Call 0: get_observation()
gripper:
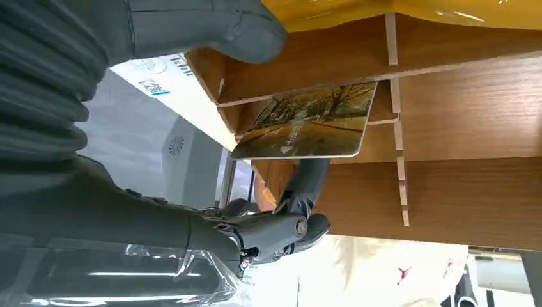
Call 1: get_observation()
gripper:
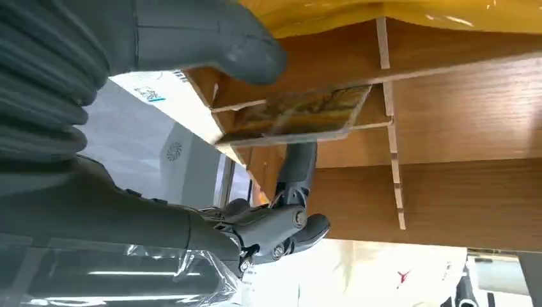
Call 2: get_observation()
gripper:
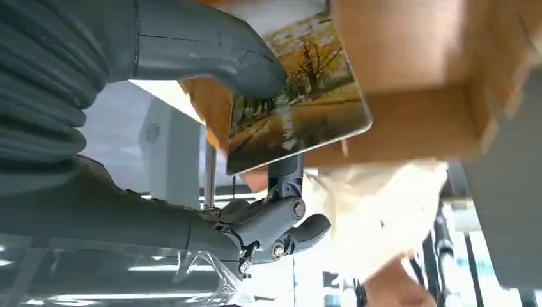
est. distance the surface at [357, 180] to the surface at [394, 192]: 10 centimetres
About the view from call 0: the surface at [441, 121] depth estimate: 18 centimetres
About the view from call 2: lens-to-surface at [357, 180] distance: 70 centimetres
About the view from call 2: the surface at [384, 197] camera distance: 69 centimetres
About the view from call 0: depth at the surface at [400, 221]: 21 centimetres
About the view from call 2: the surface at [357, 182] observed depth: 69 centimetres
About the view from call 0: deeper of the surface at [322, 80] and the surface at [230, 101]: The surface at [230, 101]
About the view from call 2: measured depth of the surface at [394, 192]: 69 centimetres
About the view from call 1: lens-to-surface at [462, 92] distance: 16 centimetres
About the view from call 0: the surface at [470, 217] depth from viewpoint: 19 centimetres
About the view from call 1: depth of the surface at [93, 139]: 247 centimetres
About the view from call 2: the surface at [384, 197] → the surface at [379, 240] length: 12 centimetres
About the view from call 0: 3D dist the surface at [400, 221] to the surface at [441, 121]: 8 centimetres
